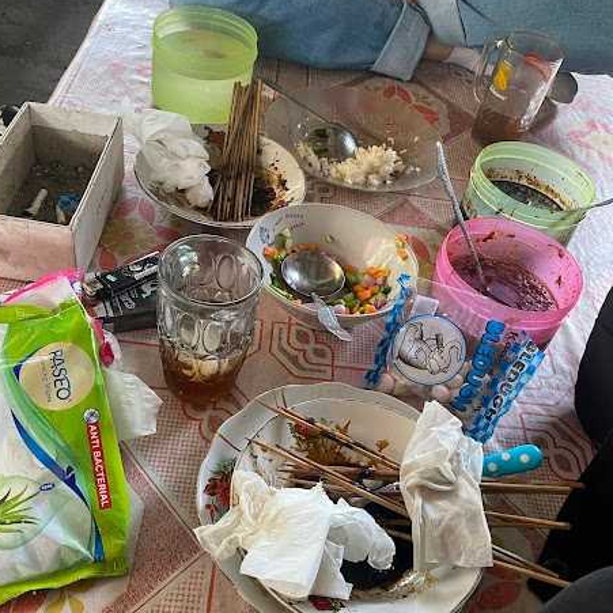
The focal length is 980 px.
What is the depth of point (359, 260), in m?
0.85
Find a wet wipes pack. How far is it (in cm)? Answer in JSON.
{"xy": [27, 451], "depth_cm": 61.6}
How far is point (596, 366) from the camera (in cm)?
73.8
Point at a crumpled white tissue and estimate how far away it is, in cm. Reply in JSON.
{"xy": [295, 537], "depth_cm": 57.8}
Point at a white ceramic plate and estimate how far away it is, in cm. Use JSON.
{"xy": [227, 456], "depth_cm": 67.1}
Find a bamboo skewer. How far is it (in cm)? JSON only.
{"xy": [394, 468], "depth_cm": 65.9}
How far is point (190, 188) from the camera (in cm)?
86.3
